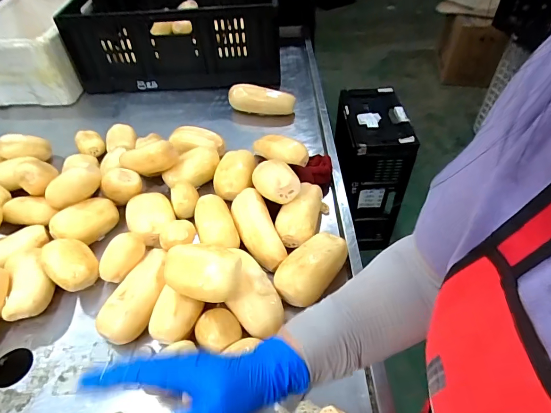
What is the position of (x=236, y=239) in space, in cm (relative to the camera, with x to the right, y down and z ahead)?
(-6.9, 5.8, 63.1)

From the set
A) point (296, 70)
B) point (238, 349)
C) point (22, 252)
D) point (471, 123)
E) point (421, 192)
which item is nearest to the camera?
point (238, 349)

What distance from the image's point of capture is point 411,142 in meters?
1.259

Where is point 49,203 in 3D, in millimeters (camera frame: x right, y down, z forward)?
(-440, -5, 694)

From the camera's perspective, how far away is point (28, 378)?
530 millimetres

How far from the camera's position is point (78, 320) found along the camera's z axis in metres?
0.590

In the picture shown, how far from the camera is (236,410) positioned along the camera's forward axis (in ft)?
0.993

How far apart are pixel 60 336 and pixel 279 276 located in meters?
0.364

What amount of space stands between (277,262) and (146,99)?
0.776m

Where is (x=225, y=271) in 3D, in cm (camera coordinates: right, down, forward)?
(-7.0, 9.1, 49.9)

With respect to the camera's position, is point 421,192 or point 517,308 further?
point 421,192

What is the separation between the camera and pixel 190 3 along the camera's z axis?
1210 millimetres

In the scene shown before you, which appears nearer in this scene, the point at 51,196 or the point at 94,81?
the point at 51,196

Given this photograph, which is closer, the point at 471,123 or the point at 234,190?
the point at 234,190

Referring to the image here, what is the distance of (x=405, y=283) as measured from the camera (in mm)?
390

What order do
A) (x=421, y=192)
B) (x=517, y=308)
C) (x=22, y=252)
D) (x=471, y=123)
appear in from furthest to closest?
(x=471, y=123) → (x=421, y=192) → (x=22, y=252) → (x=517, y=308)

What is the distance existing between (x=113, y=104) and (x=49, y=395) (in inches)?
31.97

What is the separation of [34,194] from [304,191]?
53.8 cm

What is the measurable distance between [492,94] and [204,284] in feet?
7.388

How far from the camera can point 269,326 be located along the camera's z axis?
1.752ft

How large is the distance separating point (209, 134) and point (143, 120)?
0.964 ft

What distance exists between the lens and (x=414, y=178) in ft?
5.877

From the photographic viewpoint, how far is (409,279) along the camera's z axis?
15.35 inches
